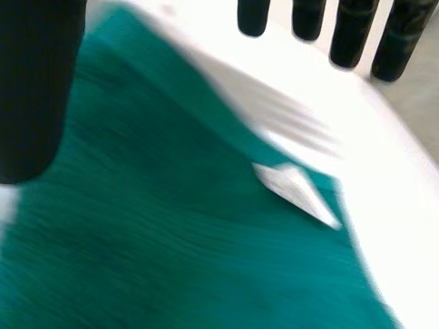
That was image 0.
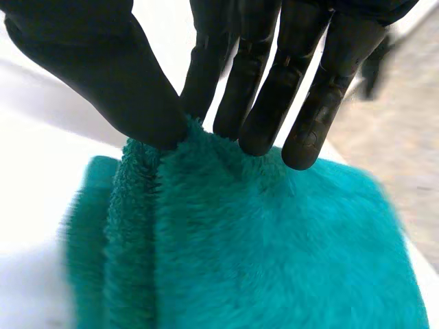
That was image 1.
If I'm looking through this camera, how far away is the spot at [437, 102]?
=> 63 centimeters
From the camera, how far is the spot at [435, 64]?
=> 66 centimeters
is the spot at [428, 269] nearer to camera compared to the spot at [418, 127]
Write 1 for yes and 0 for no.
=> 1
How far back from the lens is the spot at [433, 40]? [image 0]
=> 74 centimeters
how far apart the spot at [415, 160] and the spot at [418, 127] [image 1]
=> 8 centimeters
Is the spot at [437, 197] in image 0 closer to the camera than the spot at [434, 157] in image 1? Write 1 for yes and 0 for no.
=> 1
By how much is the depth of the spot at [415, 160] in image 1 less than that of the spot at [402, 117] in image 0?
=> 12 centimeters
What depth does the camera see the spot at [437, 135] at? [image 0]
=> 68 centimeters
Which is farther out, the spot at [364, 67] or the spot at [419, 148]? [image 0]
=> the spot at [364, 67]
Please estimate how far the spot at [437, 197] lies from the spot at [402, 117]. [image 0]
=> 28 centimeters
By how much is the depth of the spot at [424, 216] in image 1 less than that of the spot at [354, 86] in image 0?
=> 14 centimeters
